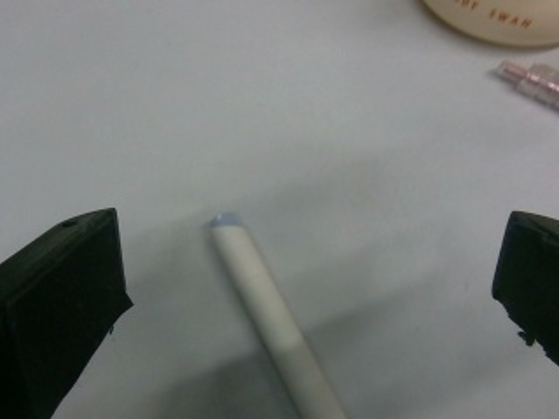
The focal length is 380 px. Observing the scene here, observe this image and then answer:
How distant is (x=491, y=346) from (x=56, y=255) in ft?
0.449

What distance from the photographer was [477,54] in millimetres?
184

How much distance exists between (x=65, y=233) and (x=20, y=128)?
137mm

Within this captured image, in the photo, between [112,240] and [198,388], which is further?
[198,388]

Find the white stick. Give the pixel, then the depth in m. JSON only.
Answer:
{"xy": [269, 315], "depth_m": 0.137}

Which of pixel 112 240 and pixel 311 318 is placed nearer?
pixel 112 240

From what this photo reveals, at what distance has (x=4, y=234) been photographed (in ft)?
0.508

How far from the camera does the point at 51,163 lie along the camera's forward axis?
0.168 meters

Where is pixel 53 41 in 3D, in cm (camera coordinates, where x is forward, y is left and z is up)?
(19.8, 12.0, 8.9)

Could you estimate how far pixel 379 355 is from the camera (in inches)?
5.21

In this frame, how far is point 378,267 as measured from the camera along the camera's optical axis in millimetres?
145

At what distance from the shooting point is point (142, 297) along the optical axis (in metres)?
0.143

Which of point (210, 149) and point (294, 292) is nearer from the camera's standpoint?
point (294, 292)

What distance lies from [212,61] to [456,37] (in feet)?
0.400

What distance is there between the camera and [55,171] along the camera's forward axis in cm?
16.6

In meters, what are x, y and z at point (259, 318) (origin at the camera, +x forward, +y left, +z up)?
(0.137, 0.007, -0.040)

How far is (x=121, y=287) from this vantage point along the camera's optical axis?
3.37 inches

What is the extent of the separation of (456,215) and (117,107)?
159mm
